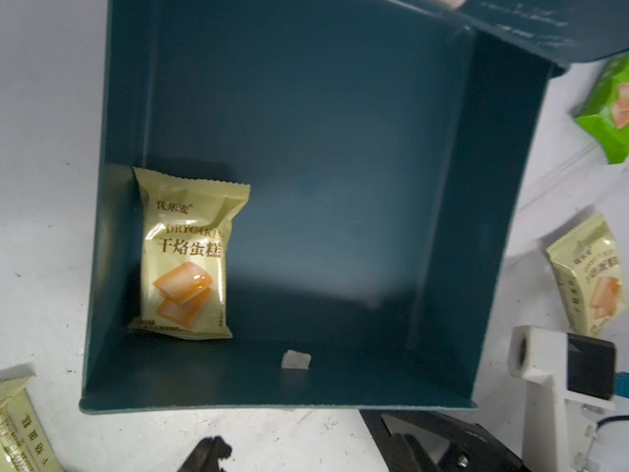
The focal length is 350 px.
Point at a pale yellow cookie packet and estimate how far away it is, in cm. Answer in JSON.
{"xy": [584, 256], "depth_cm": 25.1}
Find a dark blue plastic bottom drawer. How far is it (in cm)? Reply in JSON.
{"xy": [289, 80], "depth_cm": 18.5}
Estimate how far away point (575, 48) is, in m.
0.13
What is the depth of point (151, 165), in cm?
17.7
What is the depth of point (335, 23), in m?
0.18
